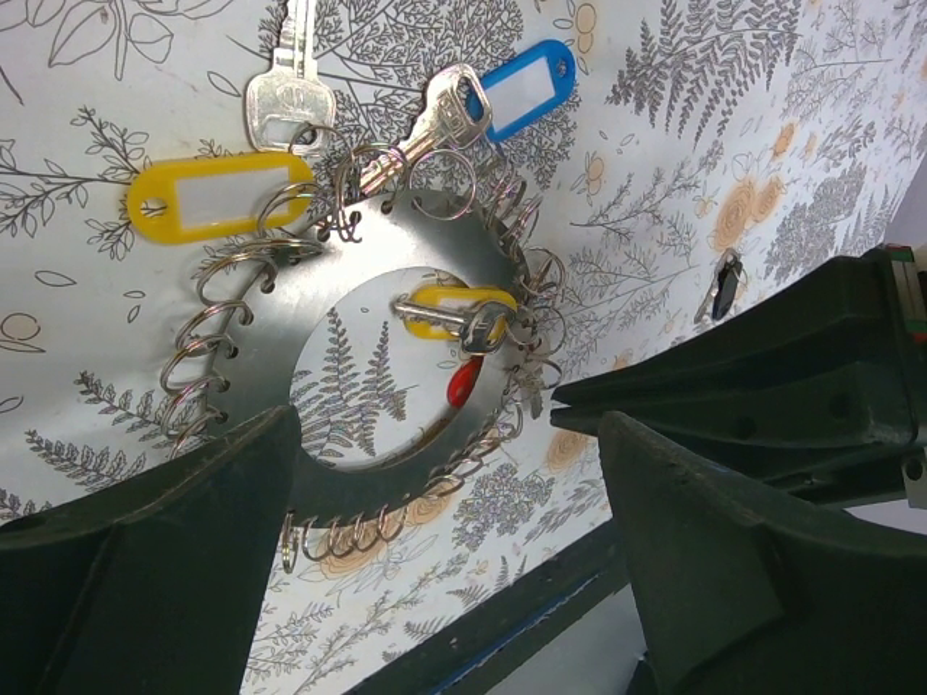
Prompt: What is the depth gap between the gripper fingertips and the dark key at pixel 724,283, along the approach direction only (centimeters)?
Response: About 19.3cm.

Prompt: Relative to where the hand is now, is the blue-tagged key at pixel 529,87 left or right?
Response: Right.

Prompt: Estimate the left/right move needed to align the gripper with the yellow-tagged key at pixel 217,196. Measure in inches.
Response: Left 2.4in.

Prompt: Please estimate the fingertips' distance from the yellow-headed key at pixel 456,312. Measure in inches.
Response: About 3.2in.

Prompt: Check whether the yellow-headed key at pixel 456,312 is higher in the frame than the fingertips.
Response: Yes.

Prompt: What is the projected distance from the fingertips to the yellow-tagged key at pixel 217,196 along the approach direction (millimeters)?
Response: About 46mm.

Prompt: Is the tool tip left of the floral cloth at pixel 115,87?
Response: No.

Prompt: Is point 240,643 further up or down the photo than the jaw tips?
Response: Down.

